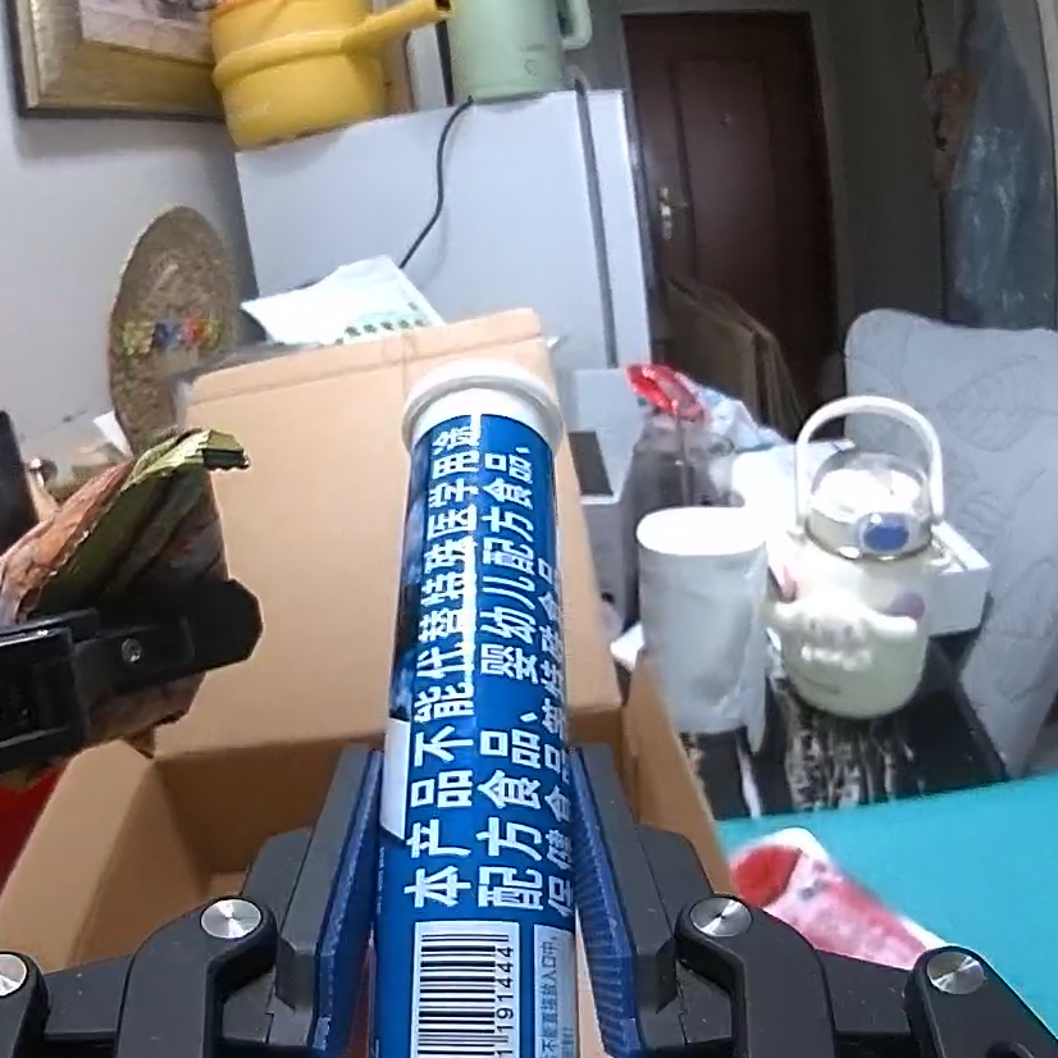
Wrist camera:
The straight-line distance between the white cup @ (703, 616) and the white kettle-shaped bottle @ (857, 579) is 3.6 inches.
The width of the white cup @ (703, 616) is 2.8 inches.
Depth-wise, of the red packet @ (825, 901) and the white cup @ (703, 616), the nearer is the red packet.
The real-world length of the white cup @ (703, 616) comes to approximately 5.5 inches.
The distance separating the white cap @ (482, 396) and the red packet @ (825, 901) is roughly 11.7 inches.
